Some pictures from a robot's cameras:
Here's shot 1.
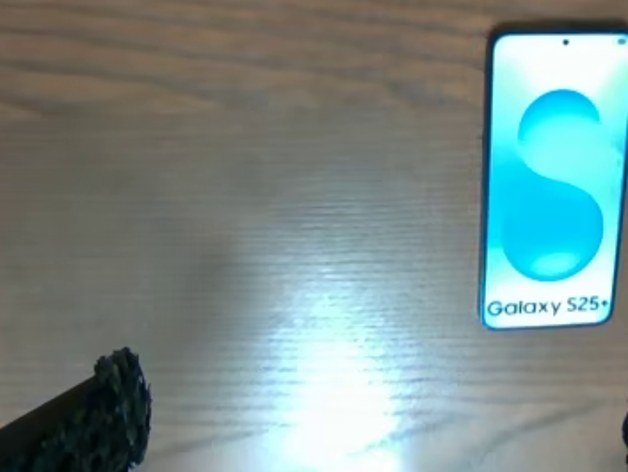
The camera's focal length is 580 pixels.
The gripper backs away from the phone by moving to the left.
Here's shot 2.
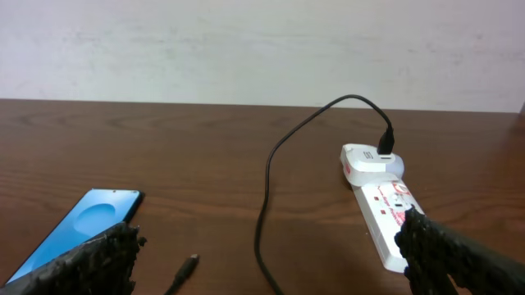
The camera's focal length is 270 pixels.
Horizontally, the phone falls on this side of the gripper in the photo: left
